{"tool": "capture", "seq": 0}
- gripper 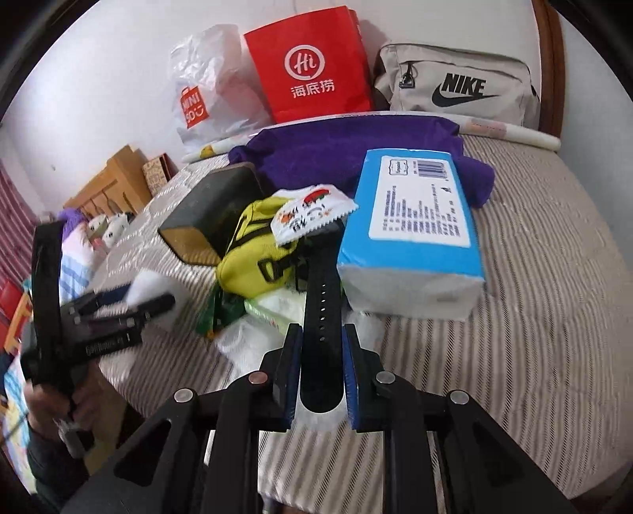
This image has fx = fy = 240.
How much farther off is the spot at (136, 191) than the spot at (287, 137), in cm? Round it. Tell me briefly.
Roughly 36 centimetres farther from the camera.
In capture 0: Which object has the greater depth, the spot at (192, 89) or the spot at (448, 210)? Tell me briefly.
I'd go with the spot at (192, 89).
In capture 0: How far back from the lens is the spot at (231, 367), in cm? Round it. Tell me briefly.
The camera is 17 centimetres from the spot at (231, 367).
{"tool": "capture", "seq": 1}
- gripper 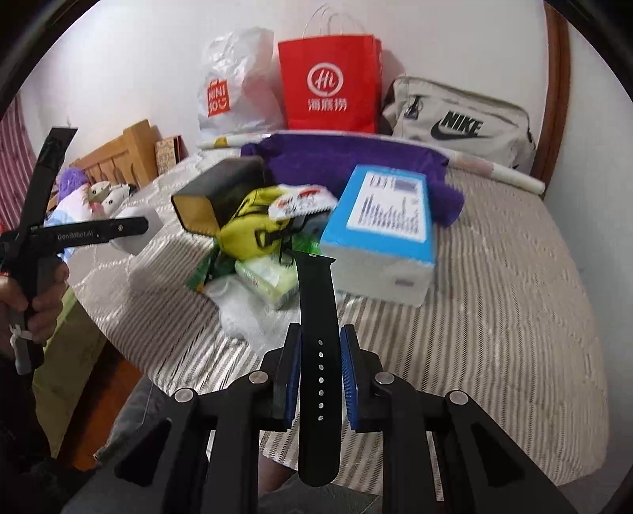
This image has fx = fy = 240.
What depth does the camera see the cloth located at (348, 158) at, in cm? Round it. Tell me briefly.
44 centimetres from the camera.
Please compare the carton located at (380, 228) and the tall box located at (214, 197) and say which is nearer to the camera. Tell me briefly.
Pretty sure it's the carton.
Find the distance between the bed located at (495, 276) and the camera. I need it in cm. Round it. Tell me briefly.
Approximately 22 centimetres.
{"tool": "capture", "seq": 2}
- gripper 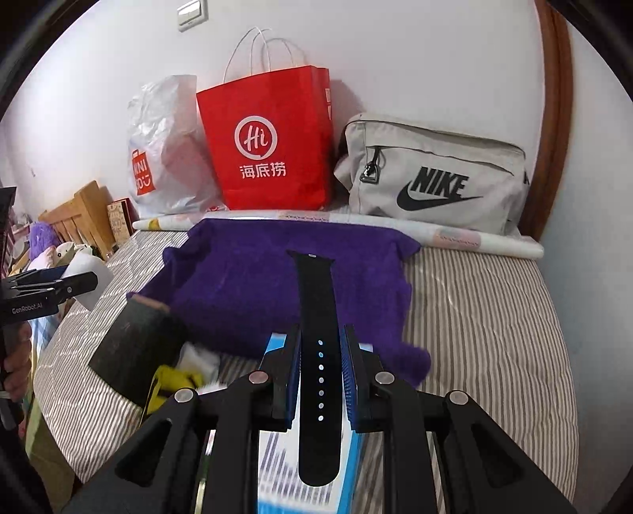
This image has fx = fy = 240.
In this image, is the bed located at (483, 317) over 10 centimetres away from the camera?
Yes
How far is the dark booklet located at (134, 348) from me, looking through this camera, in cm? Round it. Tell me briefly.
Depth: 19 centimetres.
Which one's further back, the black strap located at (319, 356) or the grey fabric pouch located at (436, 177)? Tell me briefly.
The grey fabric pouch is further away.
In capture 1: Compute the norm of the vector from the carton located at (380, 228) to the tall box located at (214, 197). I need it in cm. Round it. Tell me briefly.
19 centimetres or so.
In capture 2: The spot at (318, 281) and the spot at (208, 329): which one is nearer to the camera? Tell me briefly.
The closer one is the spot at (318, 281).
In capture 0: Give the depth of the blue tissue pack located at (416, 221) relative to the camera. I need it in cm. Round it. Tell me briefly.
15 centimetres.
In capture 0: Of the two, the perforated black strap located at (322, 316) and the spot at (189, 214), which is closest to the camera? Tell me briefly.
The perforated black strap located at (322, 316), it seems.
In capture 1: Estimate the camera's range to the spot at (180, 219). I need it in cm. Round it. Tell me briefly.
Looks like 29 centimetres.
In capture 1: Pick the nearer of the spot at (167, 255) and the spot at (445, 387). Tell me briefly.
The spot at (445, 387), I think.
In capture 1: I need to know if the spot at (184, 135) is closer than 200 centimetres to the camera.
Yes
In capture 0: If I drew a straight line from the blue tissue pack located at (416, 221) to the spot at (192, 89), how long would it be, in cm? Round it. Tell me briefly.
I get 58 centimetres.
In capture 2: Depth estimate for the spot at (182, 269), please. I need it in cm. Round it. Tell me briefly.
About 34 centimetres from the camera.
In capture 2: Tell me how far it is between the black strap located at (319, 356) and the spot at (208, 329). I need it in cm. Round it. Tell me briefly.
It comes to 18 centimetres.
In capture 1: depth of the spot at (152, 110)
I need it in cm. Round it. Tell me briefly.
Looks like 70 centimetres.
